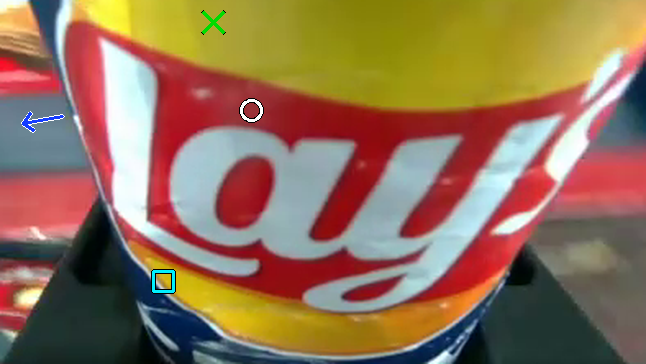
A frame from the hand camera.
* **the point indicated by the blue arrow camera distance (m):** 0.323
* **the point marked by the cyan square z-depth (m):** 0.066
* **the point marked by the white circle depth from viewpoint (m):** 0.047
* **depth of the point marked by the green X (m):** 0.041
